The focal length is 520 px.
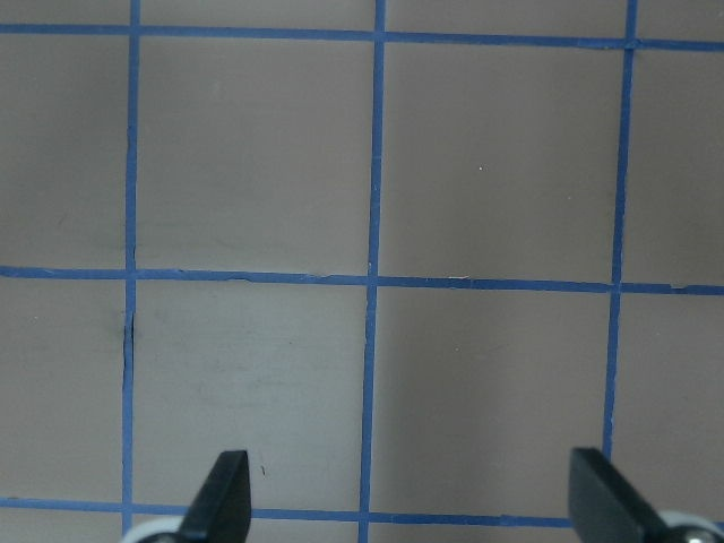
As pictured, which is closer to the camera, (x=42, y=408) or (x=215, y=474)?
(x=215, y=474)

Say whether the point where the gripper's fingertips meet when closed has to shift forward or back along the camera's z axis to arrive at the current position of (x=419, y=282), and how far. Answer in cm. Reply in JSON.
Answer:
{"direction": "forward", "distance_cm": 35.8}

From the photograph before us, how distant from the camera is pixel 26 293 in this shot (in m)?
0.522

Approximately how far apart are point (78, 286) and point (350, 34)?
14.43 inches

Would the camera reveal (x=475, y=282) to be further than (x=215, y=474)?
Yes

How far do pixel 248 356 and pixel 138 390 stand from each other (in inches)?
4.56

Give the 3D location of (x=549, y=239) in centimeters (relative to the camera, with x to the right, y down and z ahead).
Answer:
(17.9, -3.1, 51.5)

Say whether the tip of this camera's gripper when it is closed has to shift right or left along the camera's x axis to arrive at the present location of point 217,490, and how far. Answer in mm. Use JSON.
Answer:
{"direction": "left", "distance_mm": 47}

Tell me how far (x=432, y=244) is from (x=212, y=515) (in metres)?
0.423

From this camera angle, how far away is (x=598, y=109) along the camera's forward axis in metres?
0.510

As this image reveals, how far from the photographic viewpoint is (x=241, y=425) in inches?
20.65

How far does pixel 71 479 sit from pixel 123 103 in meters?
0.381

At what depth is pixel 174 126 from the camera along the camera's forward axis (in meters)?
0.515

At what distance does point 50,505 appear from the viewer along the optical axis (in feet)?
1.736

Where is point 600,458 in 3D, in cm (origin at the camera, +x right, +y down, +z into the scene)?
(6.1, 4.9, 13.6)

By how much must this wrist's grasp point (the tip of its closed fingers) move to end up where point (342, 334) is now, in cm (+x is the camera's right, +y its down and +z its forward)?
(-3.7, 0.5, 36.0)

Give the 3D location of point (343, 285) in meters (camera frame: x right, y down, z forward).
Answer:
(-0.023, 0.015, 0.519)

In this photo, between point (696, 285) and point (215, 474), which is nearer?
point (215, 474)

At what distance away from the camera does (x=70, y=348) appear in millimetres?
523

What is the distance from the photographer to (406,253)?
1.697 feet

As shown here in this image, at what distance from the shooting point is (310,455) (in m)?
0.525

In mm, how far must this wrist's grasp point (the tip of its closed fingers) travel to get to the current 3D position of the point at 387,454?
385

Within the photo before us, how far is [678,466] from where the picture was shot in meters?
0.522

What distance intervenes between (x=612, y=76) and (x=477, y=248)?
0.212 metres

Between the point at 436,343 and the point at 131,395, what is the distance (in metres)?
0.309
